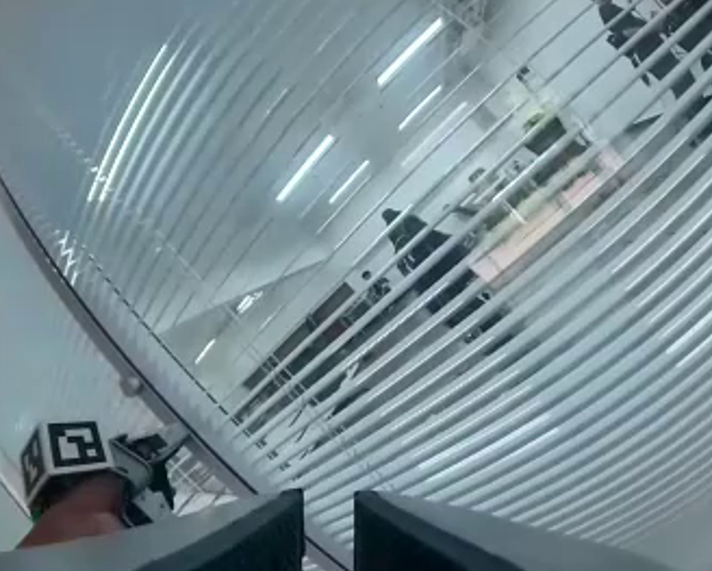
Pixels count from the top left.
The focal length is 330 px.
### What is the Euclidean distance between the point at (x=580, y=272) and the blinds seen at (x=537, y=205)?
Roughly 2.6 inches.

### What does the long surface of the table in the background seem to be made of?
It looks like light-coloured wood or a wood-look material.

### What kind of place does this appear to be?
It appears to be an indoor office or meeting space.

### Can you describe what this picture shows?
A tilted view looks through the thin slats of a window blind into a bright room with a long table, dark chairs and ceiling lights, with dark gripper jaws at the bottom and a hand beside a black-and-white marker cube at the lower left.

